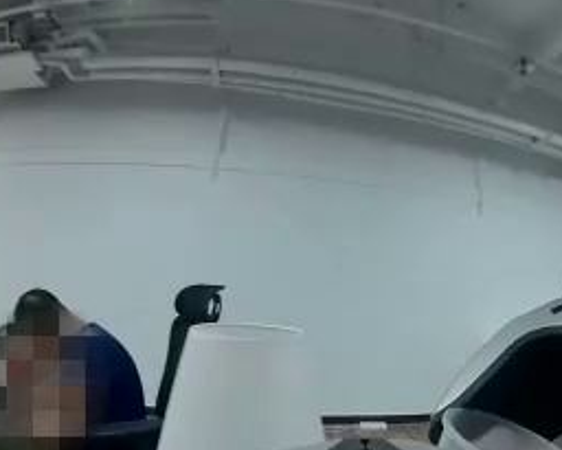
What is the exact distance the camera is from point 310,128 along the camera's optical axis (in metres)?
3.02

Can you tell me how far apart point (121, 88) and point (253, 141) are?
142.1cm

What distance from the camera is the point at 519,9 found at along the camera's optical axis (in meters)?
2.30

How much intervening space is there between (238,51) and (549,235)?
3525 mm

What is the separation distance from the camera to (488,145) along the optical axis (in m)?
2.99

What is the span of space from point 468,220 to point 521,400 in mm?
3122

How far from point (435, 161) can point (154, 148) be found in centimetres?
257.1

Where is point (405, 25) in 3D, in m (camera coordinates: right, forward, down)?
(0.997, 2.626, -1.801)

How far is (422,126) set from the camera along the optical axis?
3.04 m

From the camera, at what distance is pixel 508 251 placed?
107.03 inches

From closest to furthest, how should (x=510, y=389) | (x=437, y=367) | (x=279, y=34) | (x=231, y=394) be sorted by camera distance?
1. (x=510, y=389)
2. (x=231, y=394)
3. (x=437, y=367)
4. (x=279, y=34)

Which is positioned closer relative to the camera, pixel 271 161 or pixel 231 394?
pixel 231 394

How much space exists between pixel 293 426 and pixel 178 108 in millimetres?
3177

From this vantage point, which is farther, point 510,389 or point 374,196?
point 374,196

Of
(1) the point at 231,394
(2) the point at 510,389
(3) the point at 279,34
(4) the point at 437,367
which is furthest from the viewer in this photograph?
(3) the point at 279,34

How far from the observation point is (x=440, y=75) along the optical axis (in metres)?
2.87

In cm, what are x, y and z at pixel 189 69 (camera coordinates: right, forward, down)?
(-74.4, 262.0, -123.5)

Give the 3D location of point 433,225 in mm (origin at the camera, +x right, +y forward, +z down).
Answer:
(1373, 2805, -28)

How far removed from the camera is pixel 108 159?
2973 millimetres

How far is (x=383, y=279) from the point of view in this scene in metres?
2.71

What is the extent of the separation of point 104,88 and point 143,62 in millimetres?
885

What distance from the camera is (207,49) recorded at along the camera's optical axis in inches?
114.60

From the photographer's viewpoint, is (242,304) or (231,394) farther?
(242,304)
